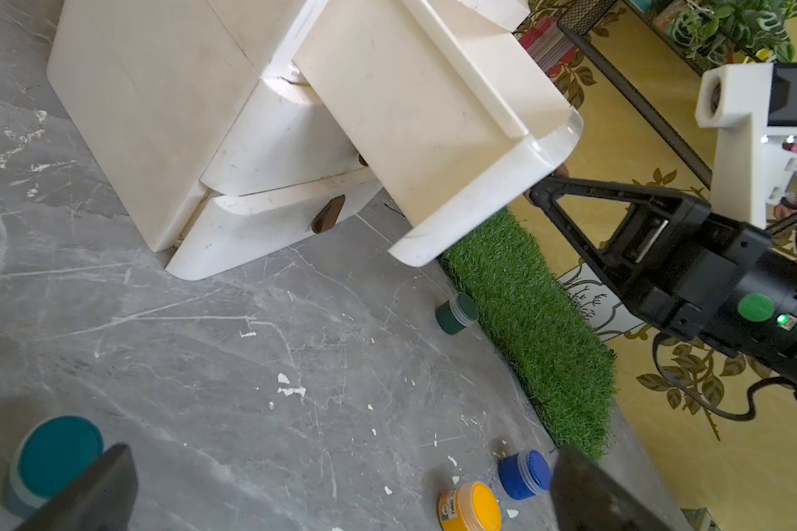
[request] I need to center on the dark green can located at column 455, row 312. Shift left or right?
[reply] right
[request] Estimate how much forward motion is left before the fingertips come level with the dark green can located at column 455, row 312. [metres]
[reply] approx. 0.309 metres
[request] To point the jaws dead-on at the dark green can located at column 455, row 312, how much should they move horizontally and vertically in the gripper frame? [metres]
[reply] right: 0.127 metres, then down: 0.195 metres
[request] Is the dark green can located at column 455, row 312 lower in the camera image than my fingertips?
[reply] no
